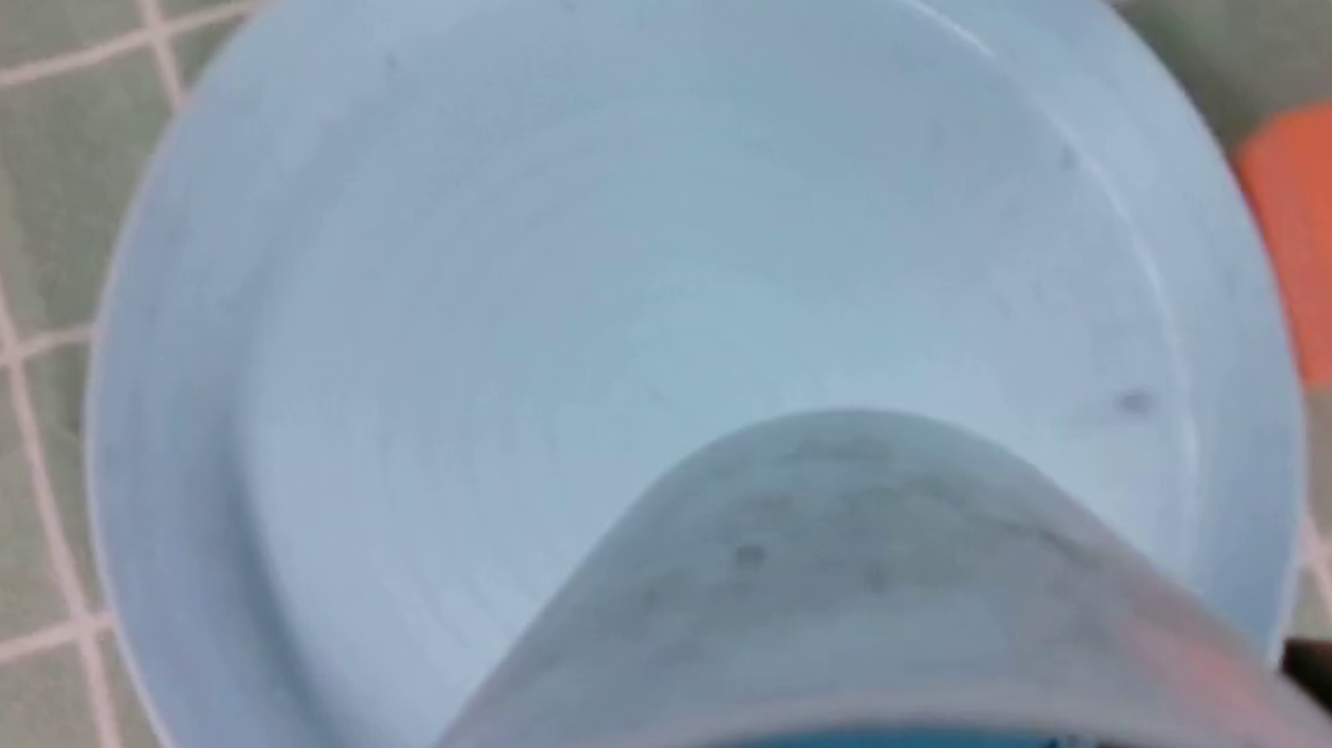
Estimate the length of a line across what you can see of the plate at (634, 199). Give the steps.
Physical size: about 19.9 cm
Opposite edges: (90, 461), (1225, 167)
Size in pixels = sqrt((1225 - 90)^2 + (461 - 167)^2) = 1172 px
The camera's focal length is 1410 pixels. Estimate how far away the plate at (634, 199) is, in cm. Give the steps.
Depth = focal length * physical size / size in pixels = 1410 * 19.9 / 1172 = 23.9 cm
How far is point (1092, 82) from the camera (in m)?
0.246
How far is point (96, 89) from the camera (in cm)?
27.0
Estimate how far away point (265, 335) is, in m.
0.253
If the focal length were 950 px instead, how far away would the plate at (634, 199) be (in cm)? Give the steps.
Depth = focal length * physical size / size in pixels = 950 * 19.9 / 1172 = 16.1 cm
